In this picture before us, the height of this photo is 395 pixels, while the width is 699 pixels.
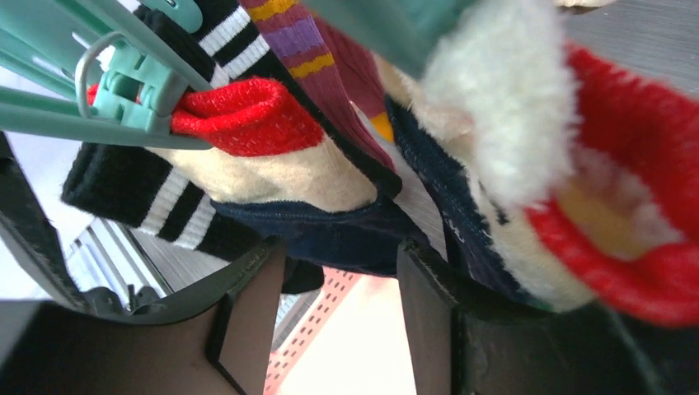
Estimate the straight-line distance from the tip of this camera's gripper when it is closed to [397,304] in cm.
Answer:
26.2

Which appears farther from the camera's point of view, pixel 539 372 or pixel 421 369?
pixel 421 369

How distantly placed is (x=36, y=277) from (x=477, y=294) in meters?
0.202

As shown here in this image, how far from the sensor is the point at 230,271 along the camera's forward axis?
0.103 m

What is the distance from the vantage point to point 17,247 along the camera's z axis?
16.1 centimetres

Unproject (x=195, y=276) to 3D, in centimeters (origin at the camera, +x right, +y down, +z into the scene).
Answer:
(-21.2, 10.6, 50.5)

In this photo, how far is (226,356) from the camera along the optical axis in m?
0.076

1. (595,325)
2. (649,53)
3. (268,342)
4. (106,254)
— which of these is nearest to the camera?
(595,325)

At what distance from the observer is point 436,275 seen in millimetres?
99

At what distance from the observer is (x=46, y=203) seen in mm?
574

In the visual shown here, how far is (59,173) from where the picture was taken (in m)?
0.563

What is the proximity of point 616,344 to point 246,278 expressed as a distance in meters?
0.082

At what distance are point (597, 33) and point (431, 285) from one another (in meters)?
0.504

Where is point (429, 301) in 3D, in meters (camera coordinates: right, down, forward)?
(0.021, 0.025, 0.089)

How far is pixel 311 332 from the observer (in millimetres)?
391

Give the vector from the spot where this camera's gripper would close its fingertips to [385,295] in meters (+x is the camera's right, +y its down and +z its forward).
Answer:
(0.048, 0.085, 0.246)

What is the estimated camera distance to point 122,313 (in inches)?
15.55

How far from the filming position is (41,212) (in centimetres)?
16.8

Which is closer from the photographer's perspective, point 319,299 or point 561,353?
point 561,353

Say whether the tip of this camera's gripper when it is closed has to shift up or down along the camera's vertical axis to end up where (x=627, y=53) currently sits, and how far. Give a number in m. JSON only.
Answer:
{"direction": "up", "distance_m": 0.190}

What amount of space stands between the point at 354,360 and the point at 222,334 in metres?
0.340

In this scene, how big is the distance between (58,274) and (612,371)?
0.207 m

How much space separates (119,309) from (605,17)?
2.215 ft

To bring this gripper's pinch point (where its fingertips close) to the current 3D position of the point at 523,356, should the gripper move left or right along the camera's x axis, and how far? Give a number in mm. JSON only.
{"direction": "right", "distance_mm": 28}

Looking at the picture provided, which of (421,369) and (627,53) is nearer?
(421,369)

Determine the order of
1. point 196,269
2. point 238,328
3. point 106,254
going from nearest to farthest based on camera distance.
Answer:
point 238,328 → point 196,269 → point 106,254

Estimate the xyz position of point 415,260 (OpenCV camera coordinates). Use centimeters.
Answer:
(2.2, 1.9, 11.3)
